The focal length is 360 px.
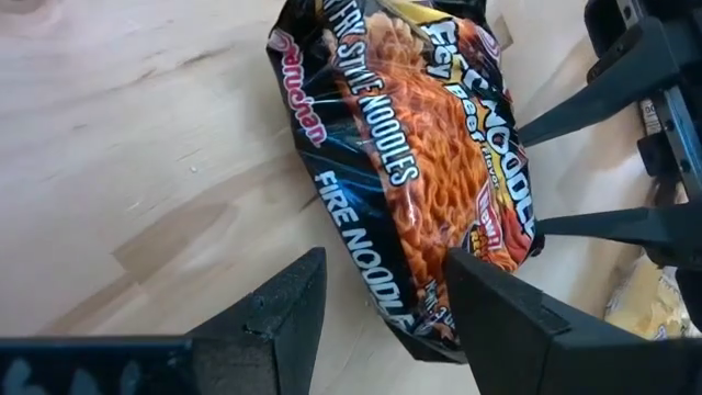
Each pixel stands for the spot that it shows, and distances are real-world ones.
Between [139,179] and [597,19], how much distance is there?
23.5 cm

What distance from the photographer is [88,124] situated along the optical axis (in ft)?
0.289

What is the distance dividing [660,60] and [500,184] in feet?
0.316

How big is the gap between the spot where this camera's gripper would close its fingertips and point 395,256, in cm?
1.0

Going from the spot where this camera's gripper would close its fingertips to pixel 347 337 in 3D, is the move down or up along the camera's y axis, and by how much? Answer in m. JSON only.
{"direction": "down", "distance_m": 0.029}

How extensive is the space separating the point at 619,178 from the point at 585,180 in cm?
5.7

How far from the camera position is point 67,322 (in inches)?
3.26

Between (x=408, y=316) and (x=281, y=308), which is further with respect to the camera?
(x=408, y=316)

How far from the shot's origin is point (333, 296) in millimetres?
123

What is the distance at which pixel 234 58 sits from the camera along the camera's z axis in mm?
110

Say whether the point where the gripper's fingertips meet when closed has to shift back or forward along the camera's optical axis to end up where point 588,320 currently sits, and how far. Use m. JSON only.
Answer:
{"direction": "back", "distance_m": 0.047}

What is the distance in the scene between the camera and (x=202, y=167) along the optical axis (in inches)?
4.03

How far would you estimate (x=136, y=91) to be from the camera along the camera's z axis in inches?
3.72

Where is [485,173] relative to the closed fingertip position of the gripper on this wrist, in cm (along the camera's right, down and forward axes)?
(3.5, -2.8, 1.3)

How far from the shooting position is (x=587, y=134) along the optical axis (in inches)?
9.63

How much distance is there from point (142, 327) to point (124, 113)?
56 millimetres

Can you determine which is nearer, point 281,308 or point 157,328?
point 281,308

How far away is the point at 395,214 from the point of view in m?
0.099

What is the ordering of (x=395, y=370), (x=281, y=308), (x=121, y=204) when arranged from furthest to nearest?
(x=395, y=370) → (x=121, y=204) → (x=281, y=308)

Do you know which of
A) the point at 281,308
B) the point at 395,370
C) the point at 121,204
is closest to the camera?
the point at 281,308

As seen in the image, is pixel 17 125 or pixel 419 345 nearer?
pixel 17 125

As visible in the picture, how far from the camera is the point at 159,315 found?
9.3 centimetres

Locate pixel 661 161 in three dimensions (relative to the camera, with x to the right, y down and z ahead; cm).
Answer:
(15.0, -1.9, 17.2)

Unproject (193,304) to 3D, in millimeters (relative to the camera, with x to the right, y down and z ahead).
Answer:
(-45, 29, 98)

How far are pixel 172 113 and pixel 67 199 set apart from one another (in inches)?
1.32

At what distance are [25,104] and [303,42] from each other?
7.0 cm

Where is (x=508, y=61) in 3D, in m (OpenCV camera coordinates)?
(0.086, -0.077, 0.197)
